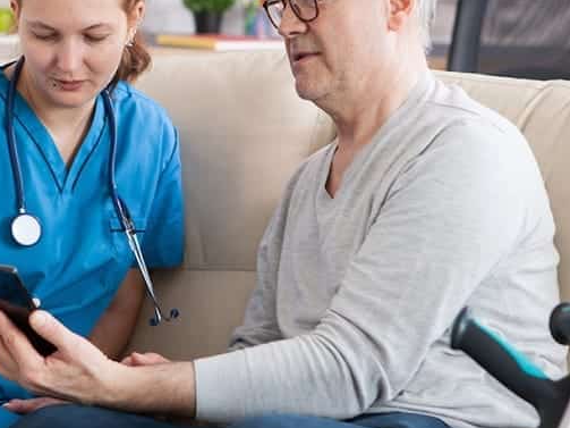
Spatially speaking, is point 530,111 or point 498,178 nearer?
point 498,178

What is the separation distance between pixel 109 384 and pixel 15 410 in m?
0.30

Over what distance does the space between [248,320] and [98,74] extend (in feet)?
1.24

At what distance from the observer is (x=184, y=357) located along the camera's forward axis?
196 centimetres

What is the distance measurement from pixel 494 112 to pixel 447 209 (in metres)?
0.22

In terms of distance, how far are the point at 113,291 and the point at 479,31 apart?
181 cm

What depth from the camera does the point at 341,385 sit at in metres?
1.43

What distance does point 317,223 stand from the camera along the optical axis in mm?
1661

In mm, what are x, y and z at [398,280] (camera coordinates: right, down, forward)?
(120, 71, 1421)

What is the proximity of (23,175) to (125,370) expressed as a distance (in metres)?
0.40

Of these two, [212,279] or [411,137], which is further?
[212,279]

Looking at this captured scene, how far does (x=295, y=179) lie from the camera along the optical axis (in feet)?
5.91

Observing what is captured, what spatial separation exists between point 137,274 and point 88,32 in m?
0.37

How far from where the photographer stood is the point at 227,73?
78.8 inches

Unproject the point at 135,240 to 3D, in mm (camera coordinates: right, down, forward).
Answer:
(-204, 36, 1825)

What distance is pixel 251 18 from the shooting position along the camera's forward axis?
14.2 ft

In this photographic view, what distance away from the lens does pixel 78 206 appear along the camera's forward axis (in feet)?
5.94

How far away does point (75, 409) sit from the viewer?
4.83 feet

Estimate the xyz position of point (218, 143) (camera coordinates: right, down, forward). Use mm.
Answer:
(-98, -103, 1957)

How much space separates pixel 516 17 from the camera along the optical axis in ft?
11.1

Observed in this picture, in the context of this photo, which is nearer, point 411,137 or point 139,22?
point 411,137
